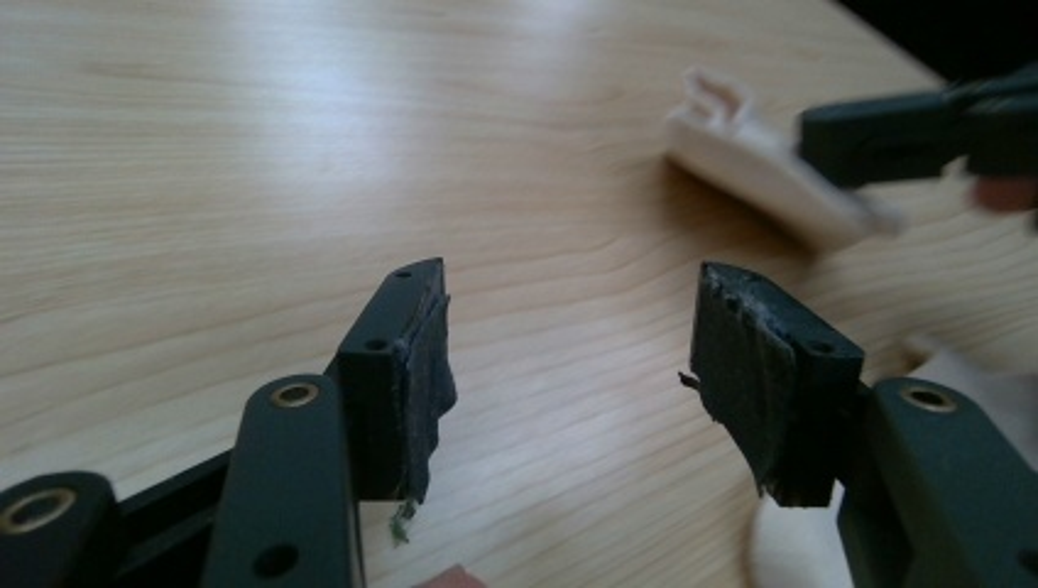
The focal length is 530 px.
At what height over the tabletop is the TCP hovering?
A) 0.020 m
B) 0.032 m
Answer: B
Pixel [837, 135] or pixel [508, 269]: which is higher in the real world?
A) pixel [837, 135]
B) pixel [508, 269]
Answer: A
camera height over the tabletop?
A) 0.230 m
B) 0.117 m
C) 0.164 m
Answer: B
